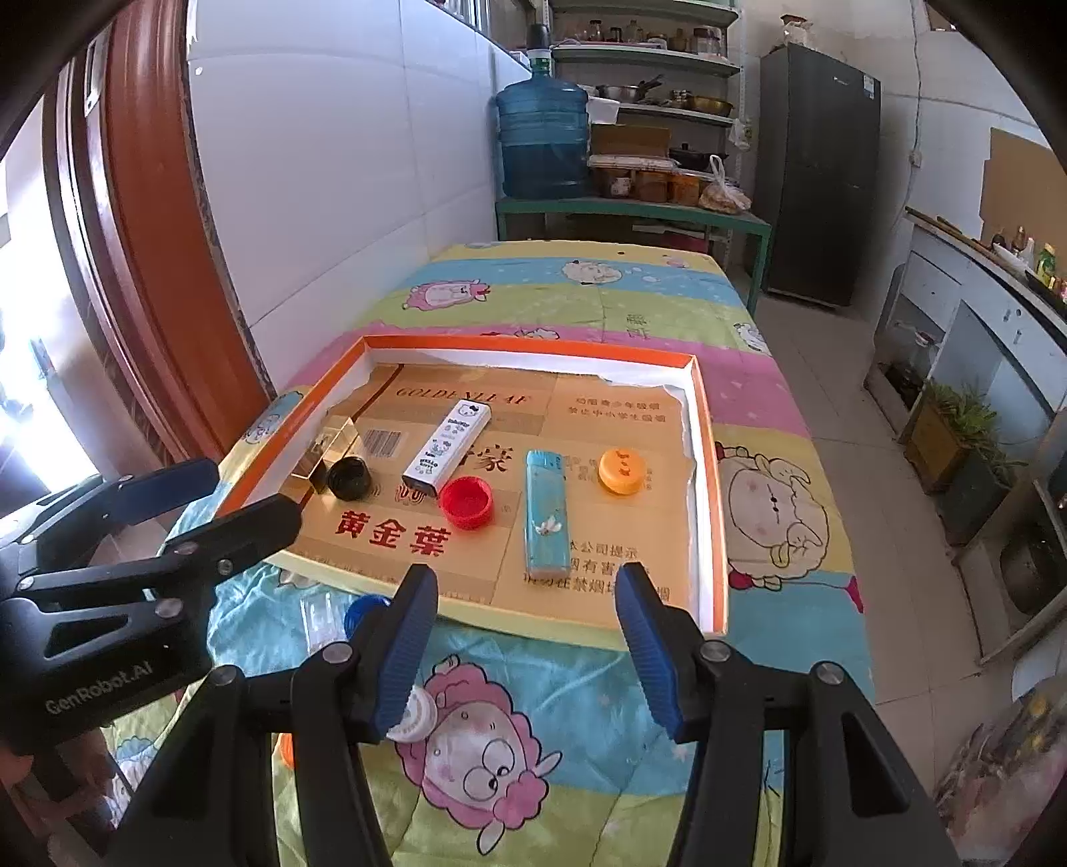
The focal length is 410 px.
Input: Toward which side of the frame must the orange-rimmed cardboard tray @ (717, 507) be moved to get to the red cap @ (467, 502)? Say left or right.
Output: left
Input: Is the teal lighter @ (547, 512) wider than what fits between fingers that open to 0.012 m?
Output: yes
Input: The white Hello Kitty lighter @ (449, 447) is where the orange-rimmed cardboard tray @ (717, 507) has to end up. Which way does it move, left or right?
Output: left
Input: Which horizontal direction in the frame leads the yellow cap @ (622, 471) to the black cap @ (349, 477)?
Output: left
